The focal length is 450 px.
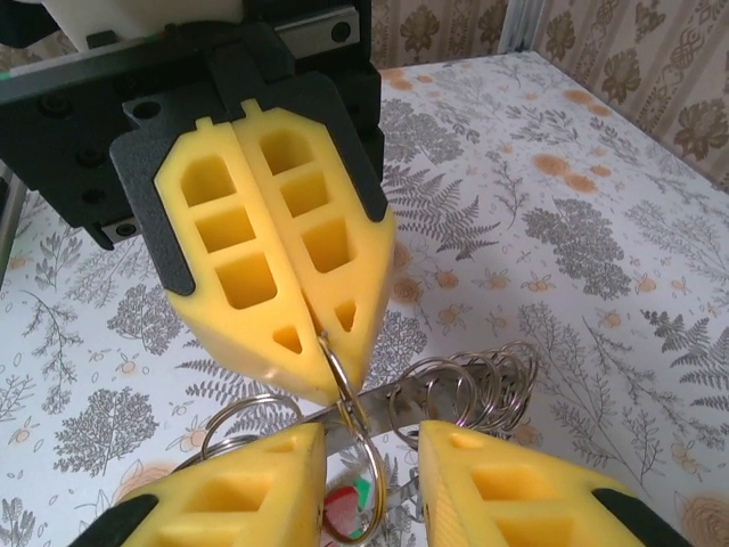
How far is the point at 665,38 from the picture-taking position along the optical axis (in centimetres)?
53.9

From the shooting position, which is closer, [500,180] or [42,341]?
[42,341]

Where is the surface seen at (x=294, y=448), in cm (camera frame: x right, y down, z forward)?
(-1.3, 3.1, 7.8)

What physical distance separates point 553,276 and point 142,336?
1.122 feet

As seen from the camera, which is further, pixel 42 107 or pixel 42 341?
pixel 42 341

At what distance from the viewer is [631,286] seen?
38.4cm

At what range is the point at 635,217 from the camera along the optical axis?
1.461 feet

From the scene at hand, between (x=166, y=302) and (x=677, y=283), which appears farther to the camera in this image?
(x=677, y=283)

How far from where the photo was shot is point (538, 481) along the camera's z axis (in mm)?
69

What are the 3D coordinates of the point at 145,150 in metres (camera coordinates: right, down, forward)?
(-0.048, -0.026, 0.096)

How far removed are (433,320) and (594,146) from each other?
0.338m

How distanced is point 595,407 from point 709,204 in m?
0.301

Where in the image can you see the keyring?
(473, 388)

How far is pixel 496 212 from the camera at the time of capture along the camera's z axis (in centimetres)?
44.4

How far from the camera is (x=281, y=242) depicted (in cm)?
9.4

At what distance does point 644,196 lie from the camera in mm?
468

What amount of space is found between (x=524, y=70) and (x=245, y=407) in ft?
2.045

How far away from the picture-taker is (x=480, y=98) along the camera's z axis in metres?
0.599
